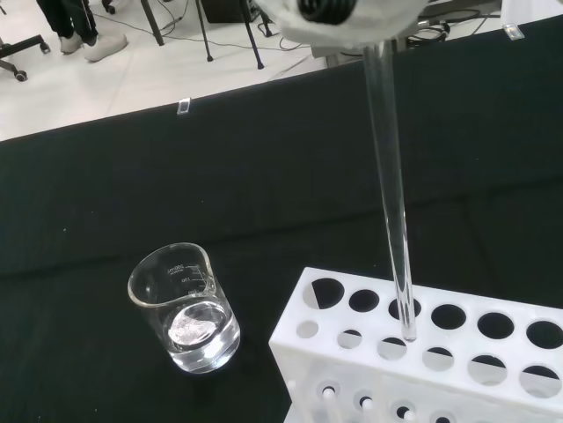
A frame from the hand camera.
1. Give me the depth of the point at 438,59.
A: 354 millimeters B: 769 millimeters
B
2. Work out how far the point at 95,268 is from the camera's viewpoint.
A: 864 millimeters B: 602 millimeters
B
3. Please report the distance between the lens and the point at 163,219.
A: 1213 millimeters B: 639 millimeters
B
4. In terms of distance to the camera, which is greater: the point at 271,389 or the point at 218,30?
A: the point at 218,30 B: the point at 271,389
A
5. I want to know how far the point at 244,114 is from the camera.
A: 263 millimeters B: 453 millimeters C: 780 millimeters D: 1345 millimeters
C
6. Tell me the distance from the camera to the point at 478,141.
A: 613 millimeters B: 173 millimeters C: 263 millimeters D: 402 millimeters
A
